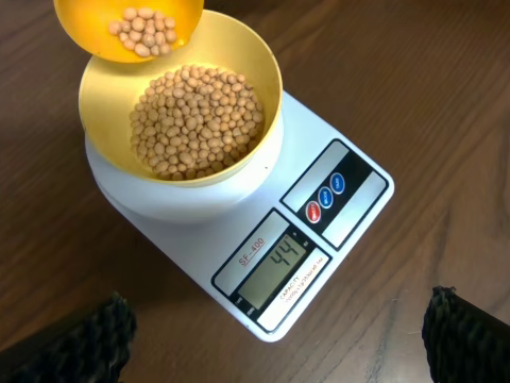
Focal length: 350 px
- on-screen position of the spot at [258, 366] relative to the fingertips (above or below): below
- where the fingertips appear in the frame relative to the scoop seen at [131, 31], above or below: below
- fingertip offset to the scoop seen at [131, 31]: 3.2 inches left, 2.7 inches up and 5.3 inches forward
